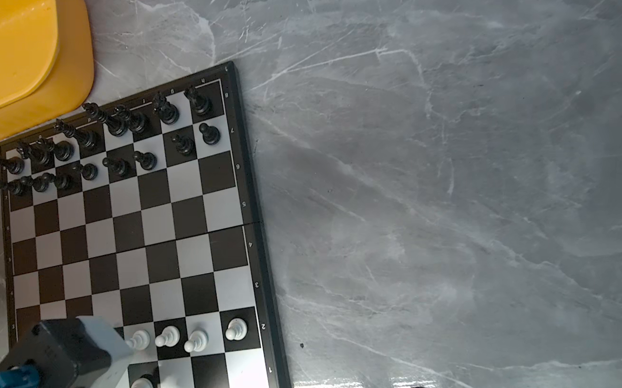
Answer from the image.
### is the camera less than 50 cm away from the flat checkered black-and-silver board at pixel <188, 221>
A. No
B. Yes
B

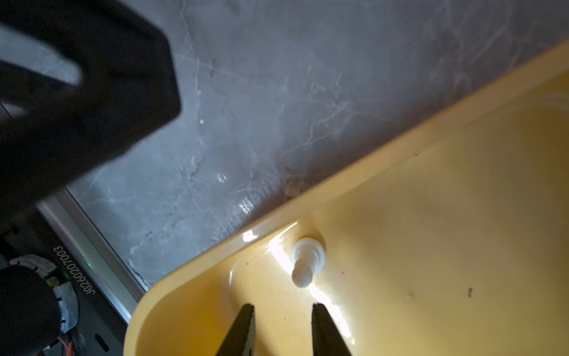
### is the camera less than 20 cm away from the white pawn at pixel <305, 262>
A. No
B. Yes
B

